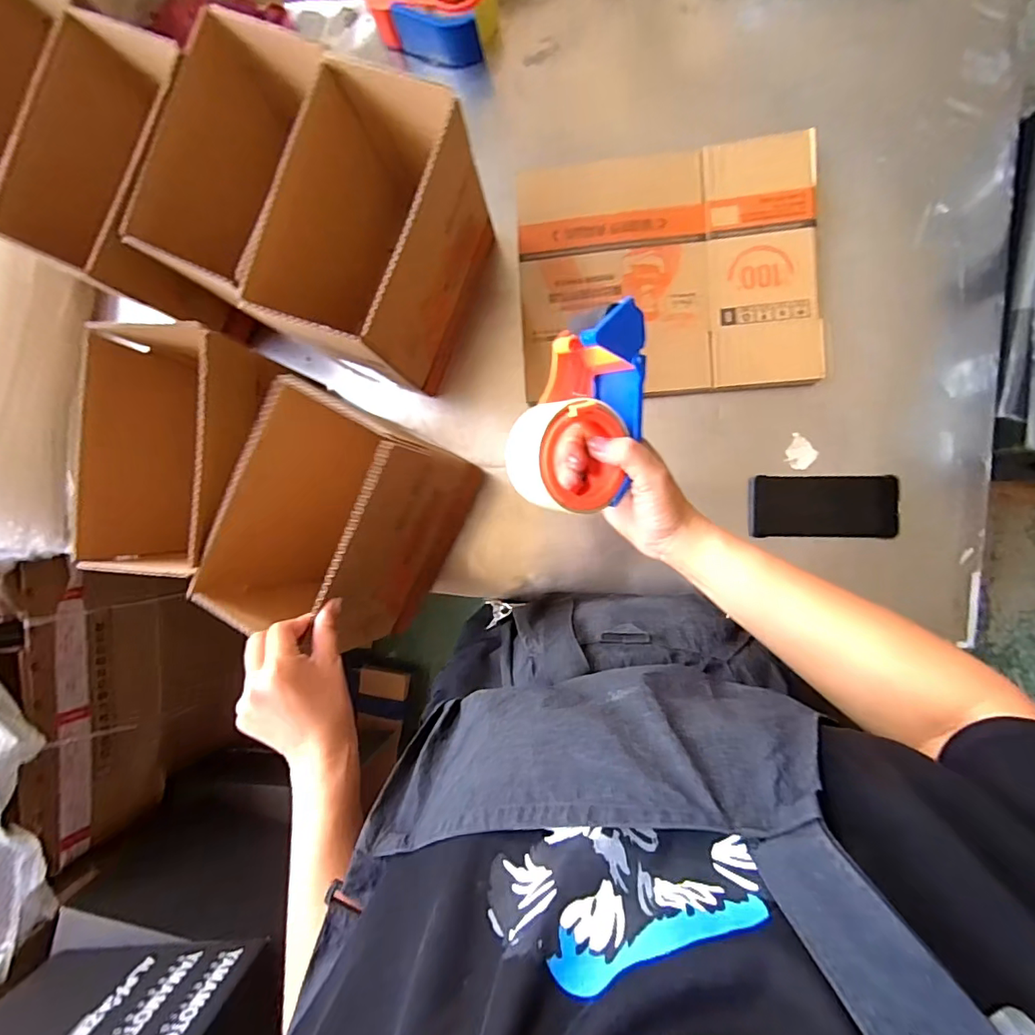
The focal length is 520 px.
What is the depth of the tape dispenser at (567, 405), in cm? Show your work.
Edge pixels: (626, 297), (571, 513)
Physical span ≈ 16.9 cm
Span in pixels = √((626 − 571)² + (513 − 297)²) = 223 px
Depth = focal length × physical span ÷ span in pixels = 520 × 16.9 ÷ 223 = 39.4 cm
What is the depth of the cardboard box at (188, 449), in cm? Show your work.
Edge pixels: (179, 321), (179, 578)
Physical span ≈ 26.6 cm
Span in pixels = 578 − 321 = 257 px
Depth = focal length × physical span ÷ span in pixels = 520 × 26.6 ÷ 257 = 53.8 cm
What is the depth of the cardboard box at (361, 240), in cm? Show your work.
Edge pixels: (434, 83), (327, 351)
Physical span ≈ 31.5 cm
Span in pixels = √((434 − 327)² + (351 − 83)²) = 289 px
Depth = focal length × physical span ÷ span in pixels = 520 × 31.5 ÷ 289 = 56.7 cm
